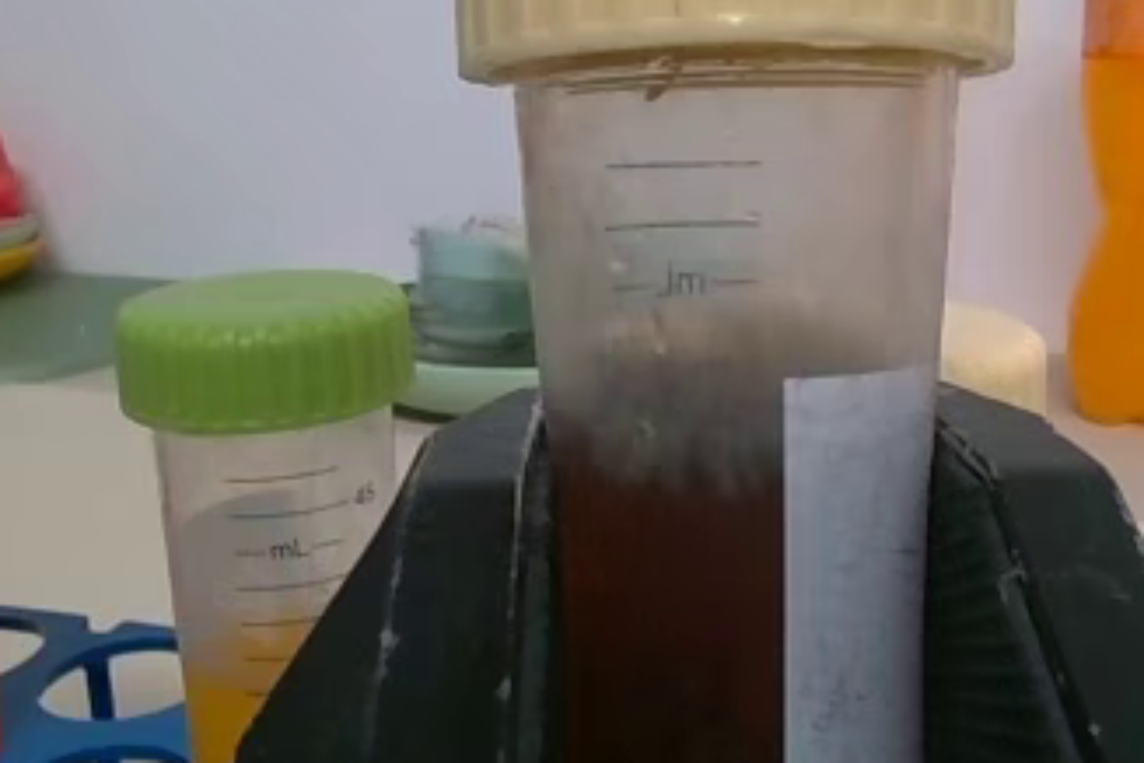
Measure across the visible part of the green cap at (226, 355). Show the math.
True size ≈ 3.3 cm
Edges: (121, 364), (410, 340)
Size in pixels = √((410 - 121)² + (364 - 340)²) = 290 px
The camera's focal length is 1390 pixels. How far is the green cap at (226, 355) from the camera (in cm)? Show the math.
Depth = focal length × true size / size in pixels = 1390 × 3.3 / 290 = 15.8 cm
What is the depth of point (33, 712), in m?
0.213
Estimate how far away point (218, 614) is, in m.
0.165
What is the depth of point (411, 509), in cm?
7.9
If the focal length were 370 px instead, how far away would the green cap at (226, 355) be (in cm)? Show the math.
Depth = focal length × true size / size in pixels = 370 × 3.3 / 290 = 4.2 cm
